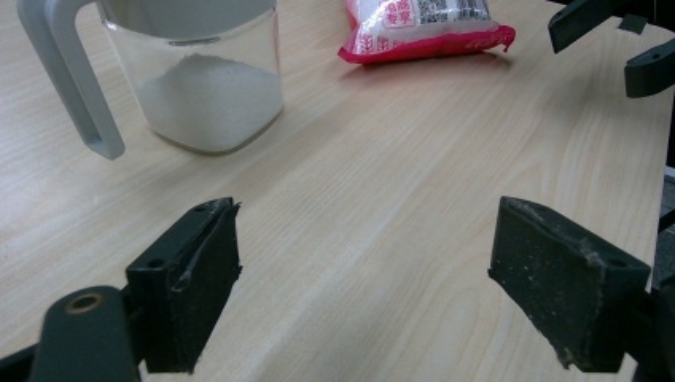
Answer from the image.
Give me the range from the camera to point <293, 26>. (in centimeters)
about 32.3 centimeters
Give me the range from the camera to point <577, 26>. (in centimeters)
about 22.7 centimeters
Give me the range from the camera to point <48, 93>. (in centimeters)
about 23.3 centimeters
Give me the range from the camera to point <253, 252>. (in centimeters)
about 15.5 centimeters
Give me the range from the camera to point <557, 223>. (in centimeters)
about 7.6 centimeters
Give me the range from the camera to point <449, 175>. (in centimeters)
about 19.4 centimeters
